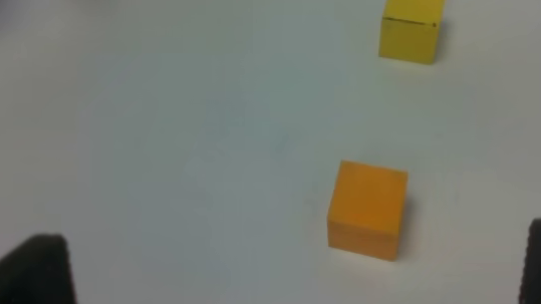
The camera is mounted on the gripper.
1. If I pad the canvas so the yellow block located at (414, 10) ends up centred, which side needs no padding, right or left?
left
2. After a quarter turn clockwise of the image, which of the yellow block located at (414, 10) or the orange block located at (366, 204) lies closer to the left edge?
the orange block
